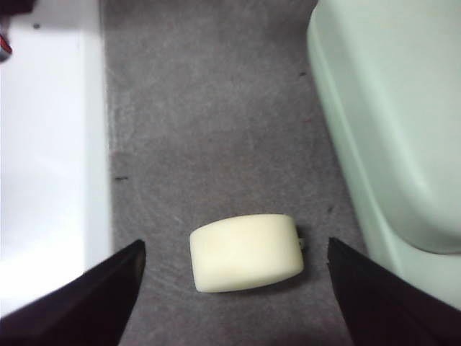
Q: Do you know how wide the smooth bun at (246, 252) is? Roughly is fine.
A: 4 centimeters
